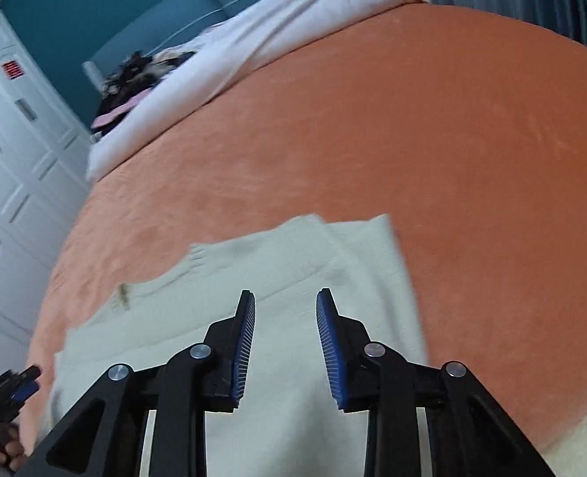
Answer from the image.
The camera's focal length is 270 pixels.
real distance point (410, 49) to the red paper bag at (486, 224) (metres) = Not in frame.
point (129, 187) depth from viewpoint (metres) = 0.633
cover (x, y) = (458, 133)
